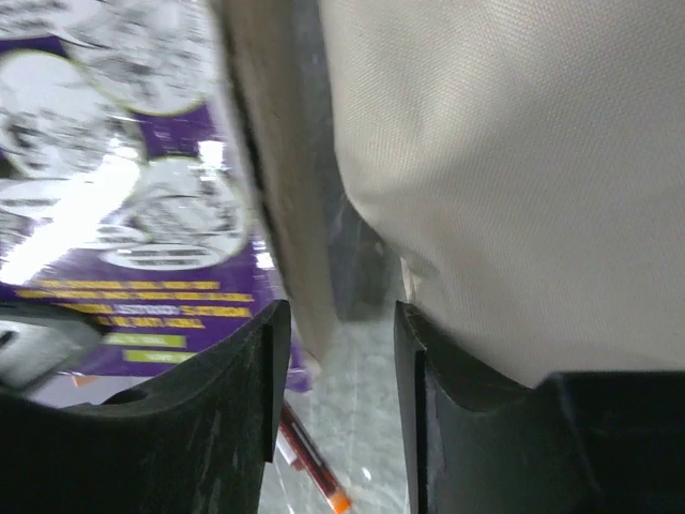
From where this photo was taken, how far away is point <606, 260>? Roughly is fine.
3 inches
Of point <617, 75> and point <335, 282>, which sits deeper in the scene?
point <335, 282>
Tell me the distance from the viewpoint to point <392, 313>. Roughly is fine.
7 inches
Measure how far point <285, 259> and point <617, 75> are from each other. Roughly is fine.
4 inches
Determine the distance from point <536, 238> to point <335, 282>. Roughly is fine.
5 inches
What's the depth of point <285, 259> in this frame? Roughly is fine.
6 inches
